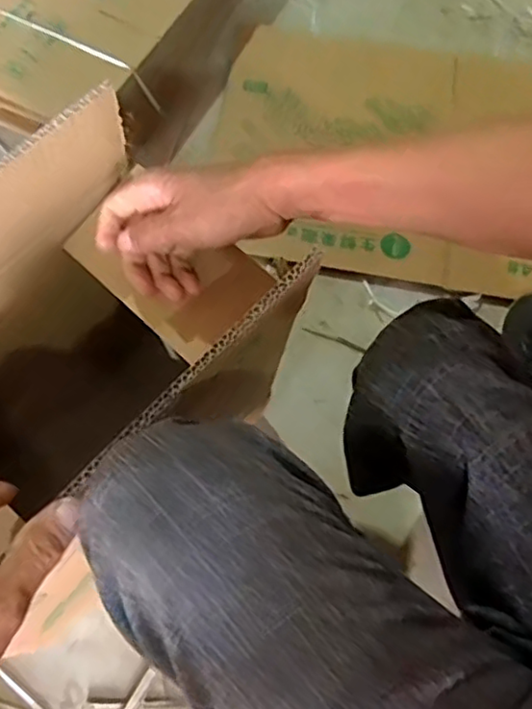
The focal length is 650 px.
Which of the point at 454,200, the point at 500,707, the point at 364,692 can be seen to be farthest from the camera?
the point at 454,200

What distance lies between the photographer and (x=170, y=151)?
96.6cm

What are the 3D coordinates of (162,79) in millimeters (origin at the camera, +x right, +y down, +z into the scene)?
(-150, -398, 907)

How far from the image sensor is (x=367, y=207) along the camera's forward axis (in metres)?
0.417

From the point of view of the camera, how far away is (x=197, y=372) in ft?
1.225

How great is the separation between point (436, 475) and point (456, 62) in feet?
2.744

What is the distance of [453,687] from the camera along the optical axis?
320mm

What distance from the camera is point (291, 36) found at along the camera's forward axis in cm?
101.9

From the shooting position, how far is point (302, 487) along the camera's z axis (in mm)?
350

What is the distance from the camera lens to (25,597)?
307mm

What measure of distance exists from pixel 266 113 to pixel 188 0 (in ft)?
0.651

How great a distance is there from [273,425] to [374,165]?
46.9 cm

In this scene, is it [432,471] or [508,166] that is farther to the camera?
[432,471]

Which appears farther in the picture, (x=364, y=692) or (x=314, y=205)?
(x=314, y=205)

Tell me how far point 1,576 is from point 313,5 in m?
1.063

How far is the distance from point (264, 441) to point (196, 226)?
0.162 meters

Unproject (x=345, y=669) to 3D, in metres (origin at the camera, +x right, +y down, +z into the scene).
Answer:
(0.034, 0.137, 0.294)

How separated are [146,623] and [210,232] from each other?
9.71 inches

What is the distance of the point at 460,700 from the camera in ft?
1.046

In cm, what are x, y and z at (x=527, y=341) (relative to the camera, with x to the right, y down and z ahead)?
(30.8, -1.7, 79.9)

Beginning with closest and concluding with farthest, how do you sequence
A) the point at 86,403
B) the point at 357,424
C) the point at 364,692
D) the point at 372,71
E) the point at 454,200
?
the point at 364,692 → the point at 454,200 → the point at 357,424 → the point at 86,403 → the point at 372,71

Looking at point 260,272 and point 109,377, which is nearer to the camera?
point 260,272

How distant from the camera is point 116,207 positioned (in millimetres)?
469
